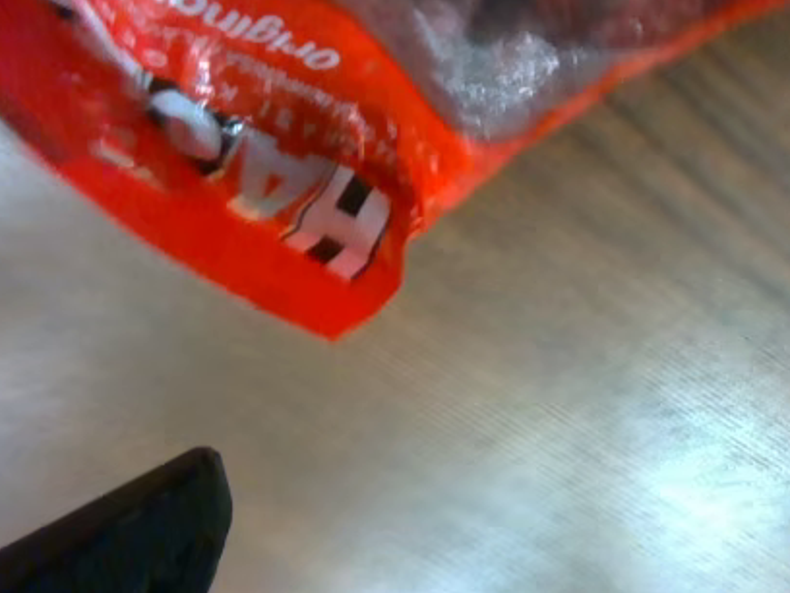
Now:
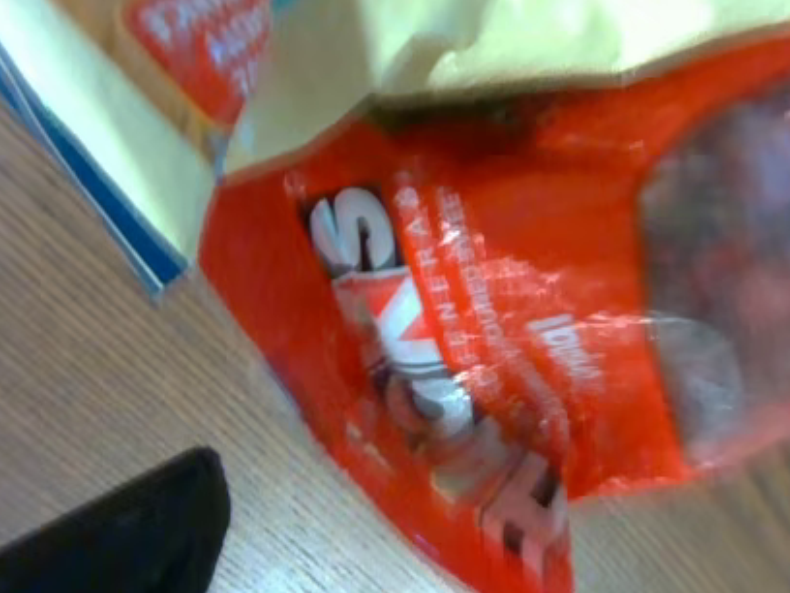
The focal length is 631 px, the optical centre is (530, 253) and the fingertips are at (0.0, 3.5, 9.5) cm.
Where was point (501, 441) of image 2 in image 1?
[284, 155]
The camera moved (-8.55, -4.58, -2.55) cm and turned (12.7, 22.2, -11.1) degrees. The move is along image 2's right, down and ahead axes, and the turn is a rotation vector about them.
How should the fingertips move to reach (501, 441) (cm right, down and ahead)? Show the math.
In image 1: (284, 155)
Lens distortion: small
Corrected for the turn = (284, 155) rotated by (-12.7, -22.2, 11.1) degrees = (-39, 205)
Shift in x = -39 - 501 = -540 px
Pixels from centre = -39 - 530 = -569 px
Depth = (focal length · move right - pixels from centre · move ahead) / shift = (631 · (-8.55) - (-569) · (-2.55)) / (-540) = (-5395.05 - 1450.95) / (-540) = -6846 / (-540) = 12.7 cm
Right of the camera = (x - centre x) · depth / focal length = (501 - 530) · 12.7 / 631 = -0.6 cm
Down from the camera = (y - centre y) · depth / focal length = (441 - 253) · 12.7 / 631 = 3.8 cm
From the fingertips = (right, down, depth) - fingertips = (-0.6, 3.8, 12.7) - (0.0, 3.5, 9.5) = (-0.6, 0.3, 3.2) cm
Between the fingers? no
